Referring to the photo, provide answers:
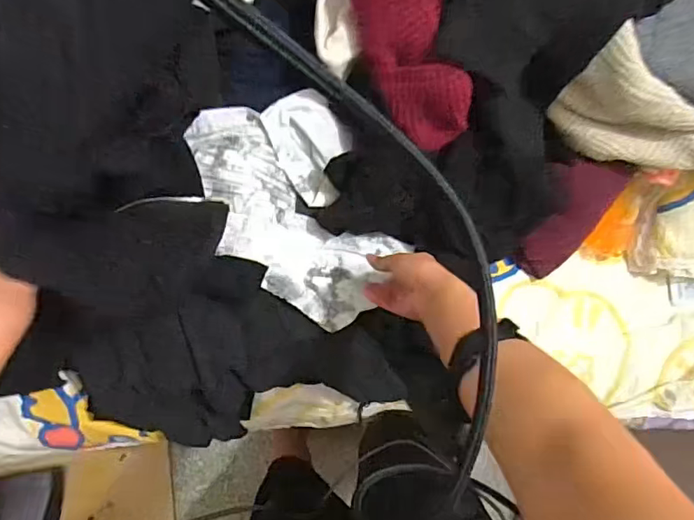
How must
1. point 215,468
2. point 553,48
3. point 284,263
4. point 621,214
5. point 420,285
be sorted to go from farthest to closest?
point 215,468 > point 621,214 > point 284,263 > point 553,48 > point 420,285

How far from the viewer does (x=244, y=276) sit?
685mm

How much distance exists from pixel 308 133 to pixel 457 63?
201mm

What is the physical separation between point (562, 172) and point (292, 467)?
26.00 inches

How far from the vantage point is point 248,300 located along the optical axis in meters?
0.692

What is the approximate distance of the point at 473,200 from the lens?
2.168ft

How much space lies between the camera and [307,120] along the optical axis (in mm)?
663

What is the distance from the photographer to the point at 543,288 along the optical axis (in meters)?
0.754

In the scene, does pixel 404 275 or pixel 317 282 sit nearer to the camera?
pixel 404 275

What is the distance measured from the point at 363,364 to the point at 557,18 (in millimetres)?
476

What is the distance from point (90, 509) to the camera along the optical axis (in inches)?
46.30

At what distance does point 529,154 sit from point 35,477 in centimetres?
58.8

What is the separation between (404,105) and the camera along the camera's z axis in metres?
0.602

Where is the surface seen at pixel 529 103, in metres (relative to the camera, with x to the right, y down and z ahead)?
(0.213, -0.182, 0.611)

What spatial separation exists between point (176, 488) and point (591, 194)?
42.69 inches

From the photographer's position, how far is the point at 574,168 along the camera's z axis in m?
0.664

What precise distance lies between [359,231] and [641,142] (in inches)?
13.84

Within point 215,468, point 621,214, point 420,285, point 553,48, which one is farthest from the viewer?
point 215,468

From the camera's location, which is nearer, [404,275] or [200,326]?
[404,275]

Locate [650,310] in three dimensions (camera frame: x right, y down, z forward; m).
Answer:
(0.449, 0.075, 0.775)

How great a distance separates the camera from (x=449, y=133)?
0.622 meters

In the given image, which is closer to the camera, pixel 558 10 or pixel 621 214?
pixel 558 10

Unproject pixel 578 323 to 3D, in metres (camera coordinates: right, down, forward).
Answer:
(0.335, 0.093, 0.760)
